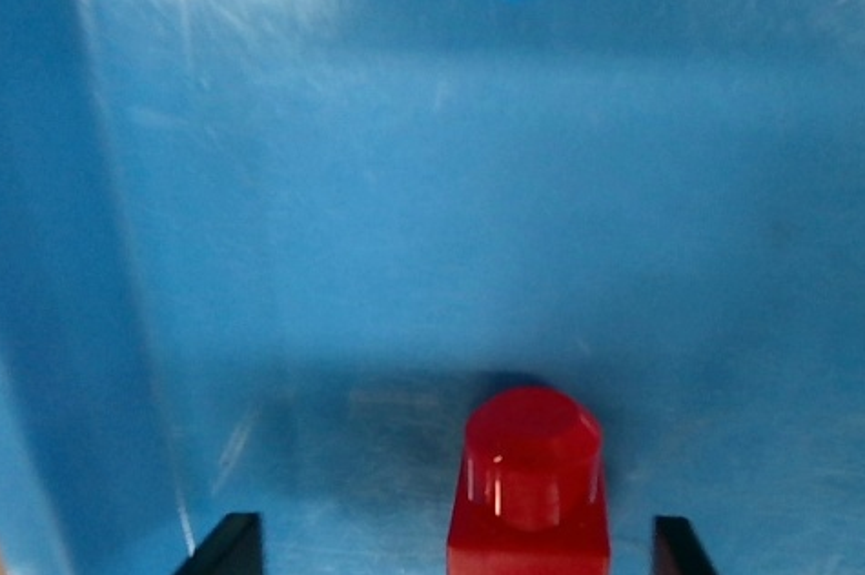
- Say whether the red block @ (x=529, y=559) is left of the gripper. (yes/no)
= No
- How far do the arm's fingertips sit from the blue tray @ (x=459, y=177) in cm?
= 9.0
- Depth reading at the red block @ (x=529, y=559) in cm?
= 13.5
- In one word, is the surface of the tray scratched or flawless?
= Scratched
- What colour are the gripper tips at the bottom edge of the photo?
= Black or dark grey
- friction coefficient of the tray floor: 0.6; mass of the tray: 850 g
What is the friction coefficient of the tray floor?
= 0.6
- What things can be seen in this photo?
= A red block with a rounded peg on it, a blue tray and the two dark tips of a gripper.
